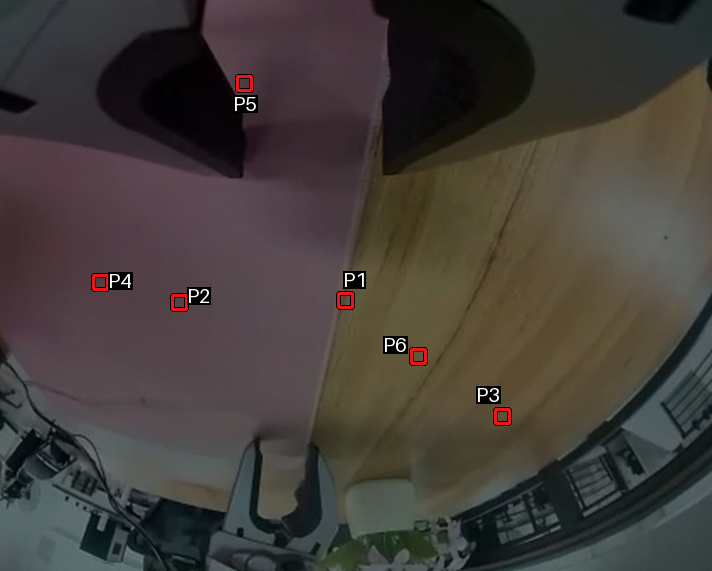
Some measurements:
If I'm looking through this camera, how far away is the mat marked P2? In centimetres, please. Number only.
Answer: 14.3
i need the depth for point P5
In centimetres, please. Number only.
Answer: 9.8
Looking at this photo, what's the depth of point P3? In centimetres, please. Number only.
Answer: 26.6
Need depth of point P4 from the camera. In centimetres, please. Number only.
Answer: 12.4
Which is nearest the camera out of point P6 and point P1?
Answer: point P1
